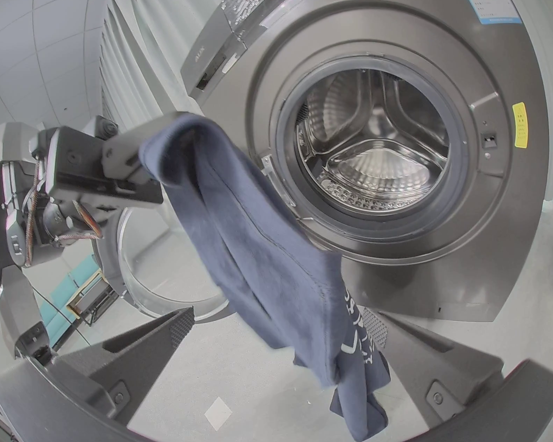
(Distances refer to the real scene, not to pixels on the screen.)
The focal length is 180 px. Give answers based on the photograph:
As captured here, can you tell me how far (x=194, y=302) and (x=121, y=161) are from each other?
405 millimetres

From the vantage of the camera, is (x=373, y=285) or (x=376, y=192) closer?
(x=373, y=285)

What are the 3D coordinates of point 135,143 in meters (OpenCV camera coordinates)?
(-0.091, -0.049, 0.092)

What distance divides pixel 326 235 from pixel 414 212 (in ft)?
0.642

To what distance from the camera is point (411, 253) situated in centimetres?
29.7

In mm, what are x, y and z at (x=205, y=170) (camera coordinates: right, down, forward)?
(-43, -31, 103)

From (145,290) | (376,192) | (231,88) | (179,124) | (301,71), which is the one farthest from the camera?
(376,192)

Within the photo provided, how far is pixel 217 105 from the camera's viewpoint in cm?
34.4

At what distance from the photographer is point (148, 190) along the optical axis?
5.19 inches

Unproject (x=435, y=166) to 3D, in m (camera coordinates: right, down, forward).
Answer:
(0.449, -0.152, 0.396)

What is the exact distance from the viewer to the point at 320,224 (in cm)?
40.7

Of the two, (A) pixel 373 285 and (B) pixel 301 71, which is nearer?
(B) pixel 301 71

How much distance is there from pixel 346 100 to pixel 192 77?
16.12 inches

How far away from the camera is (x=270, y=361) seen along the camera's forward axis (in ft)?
1.654

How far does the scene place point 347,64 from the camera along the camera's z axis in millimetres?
178

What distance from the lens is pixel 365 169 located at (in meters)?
0.536

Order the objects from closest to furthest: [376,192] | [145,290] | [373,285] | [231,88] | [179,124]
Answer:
[179,124]
[231,88]
[145,290]
[373,285]
[376,192]

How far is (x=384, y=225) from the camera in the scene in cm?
33.1

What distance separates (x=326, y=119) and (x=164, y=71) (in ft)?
4.004

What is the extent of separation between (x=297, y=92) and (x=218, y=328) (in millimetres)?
898

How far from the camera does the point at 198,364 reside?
1.945 feet

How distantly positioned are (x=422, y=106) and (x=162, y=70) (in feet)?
4.867
